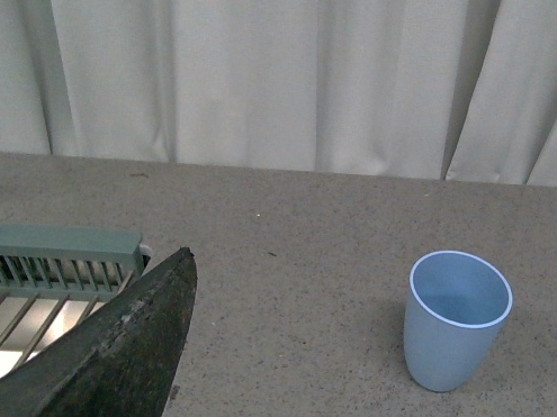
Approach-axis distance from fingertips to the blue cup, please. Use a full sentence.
The blue cup lies ahead of the gripper tips, along the gripper axis, by 21.0 centimeters.
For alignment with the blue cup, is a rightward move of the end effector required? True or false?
true
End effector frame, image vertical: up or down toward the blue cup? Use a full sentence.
To line up on the blue cup, the camera view shows the gripper should go down.
